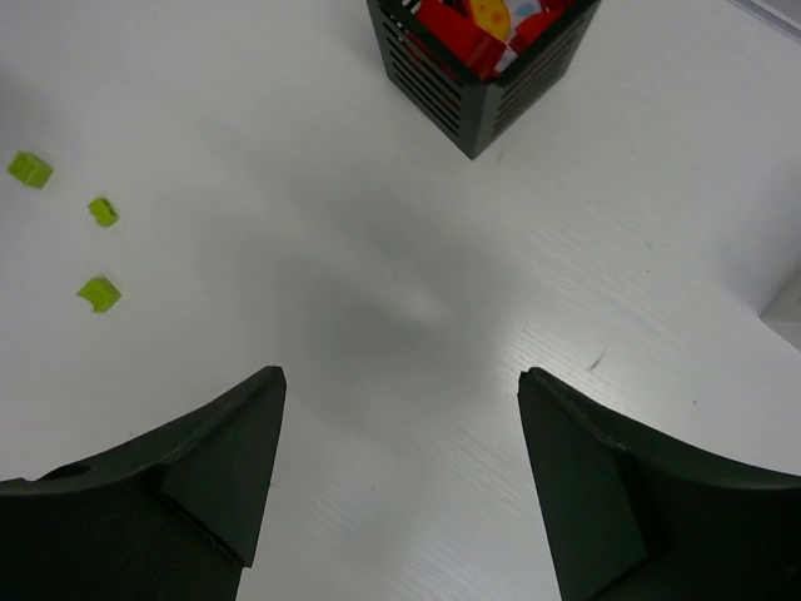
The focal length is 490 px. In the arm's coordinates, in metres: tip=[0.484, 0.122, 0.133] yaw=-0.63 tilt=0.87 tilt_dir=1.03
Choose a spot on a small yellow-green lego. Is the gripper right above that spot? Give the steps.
Small yellow-green lego: pixel (26, 168)
Spot straight below the gripper: (426, 344)
Offset right in the picture ≈ -0.248 m
Offset up in the picture ≈ 0.110 m
Picture right, in the arm's axes = (cos(yaw), sin(yaw)) = (cos(-0.63), sin(-0.63)) = (0.808, -0.589)
Picture up, in the arm's axes = (-sin(yaw), cos(yaw)) = (0.589, 0.808)
Move = offset right · picture right + offset up · picture up = -0.248 · (0.808, -0.589) + 0.110 · (0.589, 0.808) = (-0.136, 0.235) m
Target = tip + move = (0.484, 0.122) + (-0.136, 0.235) = (0.348, 0.357) m
Length of the move = √((-0.136)² + 0.235²) = 0.272 m
Lined up (within 0.02 m)? 0.272 ≥ 0.02, so no
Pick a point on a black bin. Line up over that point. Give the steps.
Black bin: pixel (471, 109)
Spot straight below the gripper: (426, 344)
Offset right in the picture ≈ 0.024 m
Offset up in the picture ≈ 0.111 m
Picture right, in the arm's axes = (cos(yaw), sin(yaw)) = (cos(-0.63), sin(-0.63)) = (0.808, -0.589)
Picture up, in the arm's axes = (-sin(yaw), cos(yaw)) = (0.589, 0.808)
Move = offset right · picture right + offset up · picture up = 0.024 · (0.808, -0.589) + 0.111 · (0.589, 0.808) = (0.085, 0.076) m
Target = tip + move = (0.484, 0.122) + (0.085, 0.076) = (0.569, 0.198) m
Length of the move = √(0.085² + 0.076²) = 0.114 m
Lined up before the move (within 0.02 m)? 0.114 ≥ 0.02, so no
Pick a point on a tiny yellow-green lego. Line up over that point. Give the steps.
Tiny yellow-green lego: pixel (102, 209)
Spot straight below the gripper: (426, 344)
Offset right in the picture ≈ -0.203 m
Offset up in the picture ≈ 0.085 m
Picture right, in the arm's axes = (cos(yaw), sin(yaw)) = (cos(-0.63), sin(-0.63)) = (0.808, -0.589)
Picture up, in the arm's axes = (-sin(yaw), cos(yaw)) = (0.589, 0.808)
Move = offset right · picture right + offset up · picture up = -0.203 · (0.808, -0.589) + 0.085 · (0.589, 0.808) = (-0.114, 0.188) m
Target = tip + move = (0.484, 0.122) + (-0.114, 0.188) = (0.370, 0.310) m
Length of the move = √((-0.114)² + 0.188²) = 0.220 m
Lined up before the move (within 0.02 m)? 0.220 ≥ 0.02, so no
